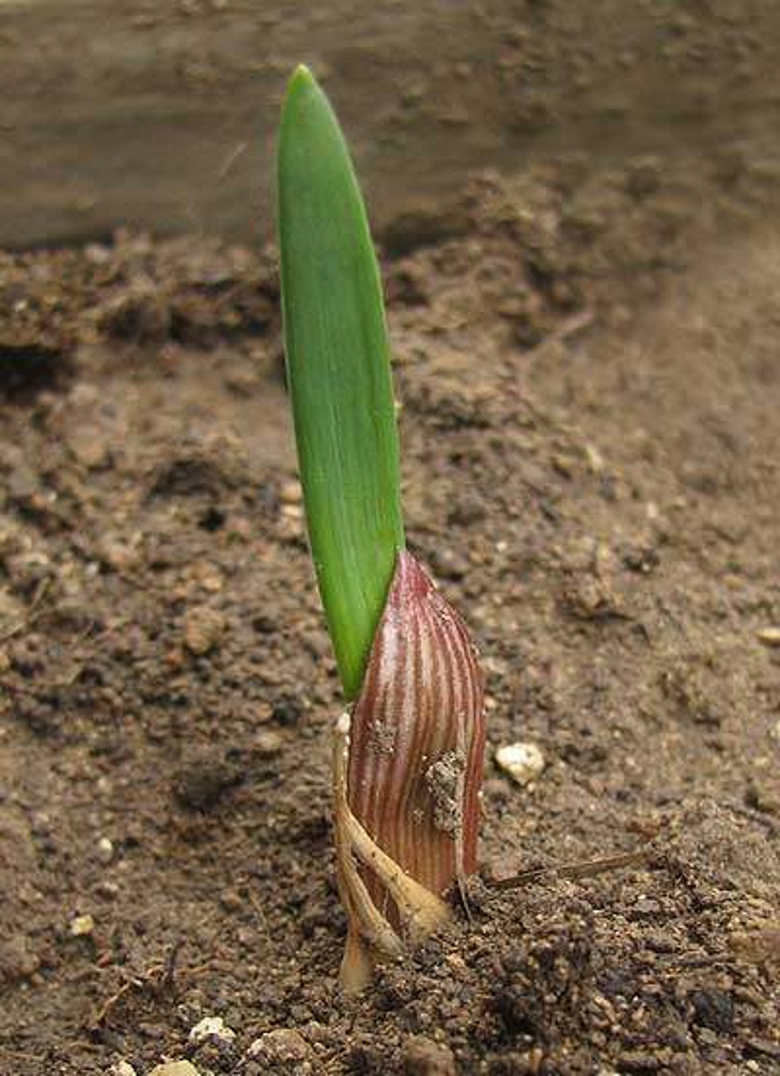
how long the reddish-brown striped sheath at pixel (418, 739) in real life
Answer: 38 mm
Before I go further, how long is the green sprout at pixel (373, 568)?
Answer: 92 mm
Would you mind estimating how wide the dried leaf base is?
Answer: 8 mm
